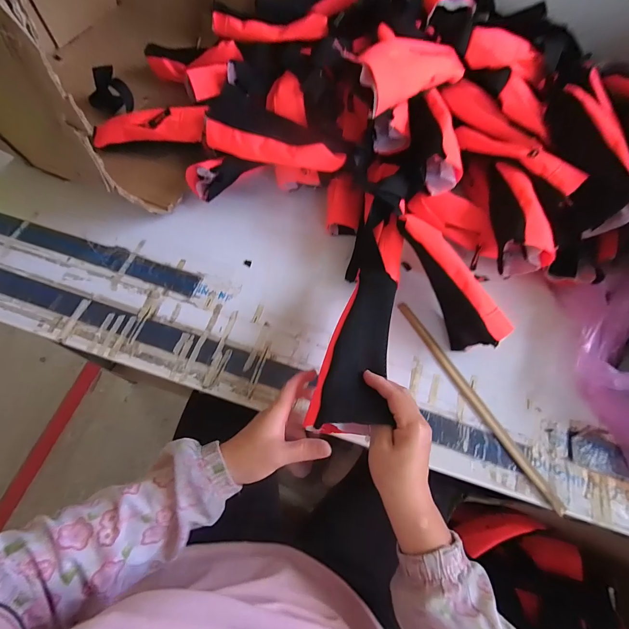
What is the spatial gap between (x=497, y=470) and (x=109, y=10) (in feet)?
4.165

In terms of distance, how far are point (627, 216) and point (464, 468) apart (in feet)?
1.449

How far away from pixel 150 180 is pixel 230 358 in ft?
1.240

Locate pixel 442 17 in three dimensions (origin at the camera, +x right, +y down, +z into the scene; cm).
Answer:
(22.3, -51.6, 57.7)

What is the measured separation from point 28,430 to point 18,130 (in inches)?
49.94

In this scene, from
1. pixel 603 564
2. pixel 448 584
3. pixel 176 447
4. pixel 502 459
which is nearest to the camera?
pixel 448 584

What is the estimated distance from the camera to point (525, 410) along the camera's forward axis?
1.580 feet

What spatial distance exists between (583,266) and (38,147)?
88.7cm

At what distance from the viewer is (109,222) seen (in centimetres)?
58.8

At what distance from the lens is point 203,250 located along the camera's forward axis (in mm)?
572

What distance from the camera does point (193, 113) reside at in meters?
0.582

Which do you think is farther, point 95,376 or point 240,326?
point 95,376

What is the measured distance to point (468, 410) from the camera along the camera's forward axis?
0.478 metres

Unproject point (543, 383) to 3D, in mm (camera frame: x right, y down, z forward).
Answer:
(339, 103, 494)

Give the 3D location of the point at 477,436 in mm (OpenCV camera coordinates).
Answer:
(227, 169, 462)

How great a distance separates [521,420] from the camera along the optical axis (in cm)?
47.5

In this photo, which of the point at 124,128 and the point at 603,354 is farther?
the point at 124,128

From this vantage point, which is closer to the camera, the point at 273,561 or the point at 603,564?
the point at 273,561

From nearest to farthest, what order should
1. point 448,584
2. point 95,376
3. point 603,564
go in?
point 448,584
point 603,564
point 95,376

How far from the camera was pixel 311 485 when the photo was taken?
900 mm

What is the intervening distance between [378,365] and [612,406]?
0.340 meters

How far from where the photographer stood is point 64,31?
78.1 centimetres

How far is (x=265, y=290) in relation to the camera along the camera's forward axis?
21.58 inches
